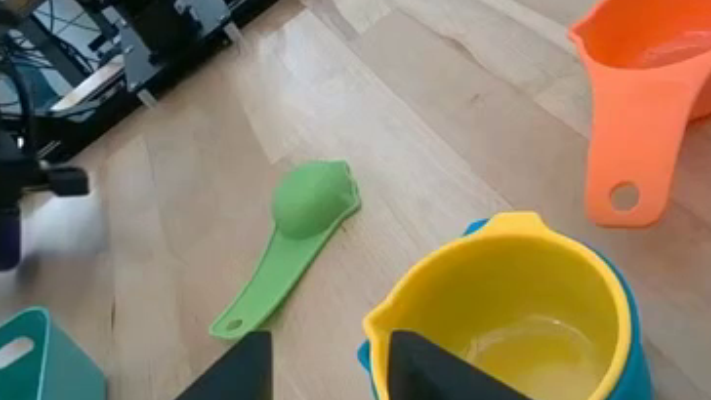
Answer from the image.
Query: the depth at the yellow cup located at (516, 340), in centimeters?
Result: 24.0 cm.
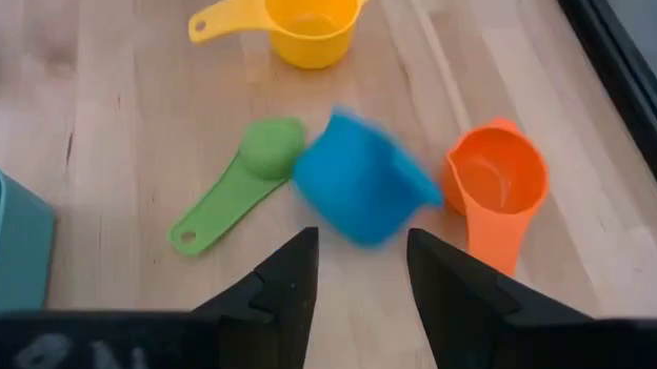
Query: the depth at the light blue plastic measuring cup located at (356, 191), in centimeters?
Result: 20.5 cm.
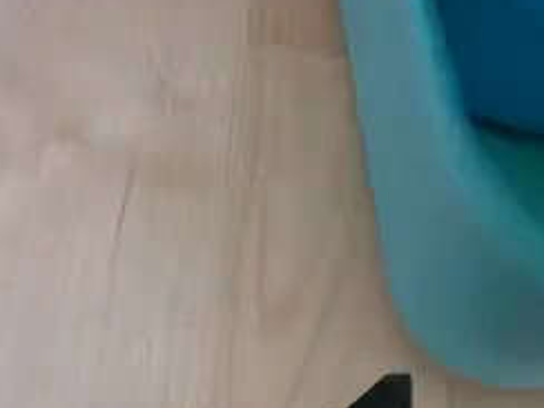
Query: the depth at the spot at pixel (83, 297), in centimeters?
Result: 14.6 cm.
